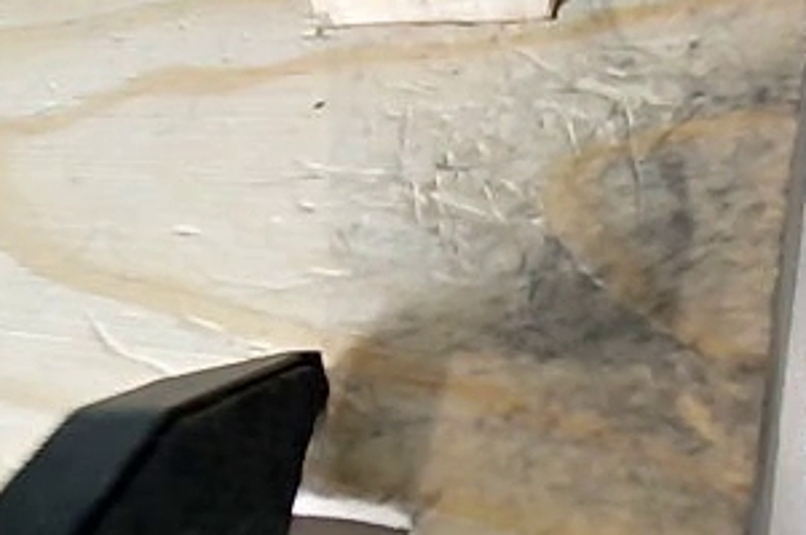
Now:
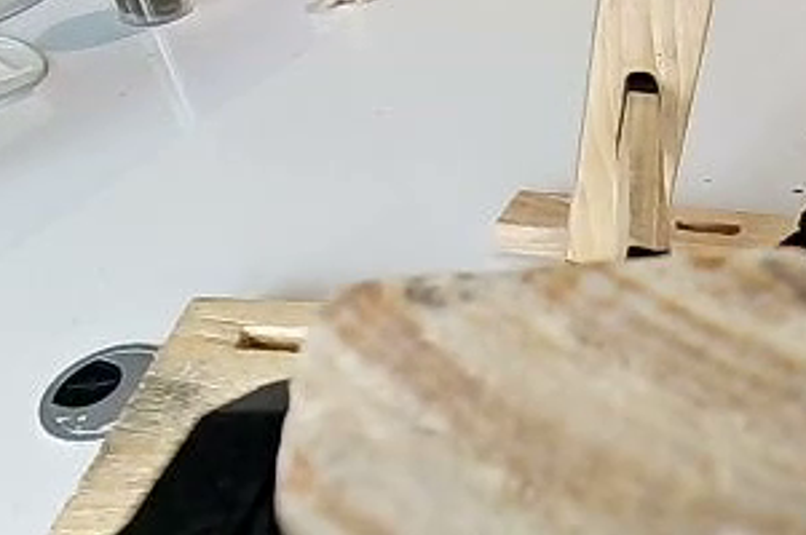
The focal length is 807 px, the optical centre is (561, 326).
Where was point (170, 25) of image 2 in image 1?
out of view
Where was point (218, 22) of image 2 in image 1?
out of view
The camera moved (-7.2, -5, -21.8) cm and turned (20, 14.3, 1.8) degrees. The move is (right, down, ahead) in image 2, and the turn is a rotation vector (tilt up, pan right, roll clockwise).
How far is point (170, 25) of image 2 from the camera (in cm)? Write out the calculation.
Same point in image 1: out of view, so can't triangulate
Depth ≈ 63.7 cm
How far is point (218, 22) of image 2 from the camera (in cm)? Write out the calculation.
Same point in image 1: out of view, so can't triangulate
Depth ≈ 63.8 cm
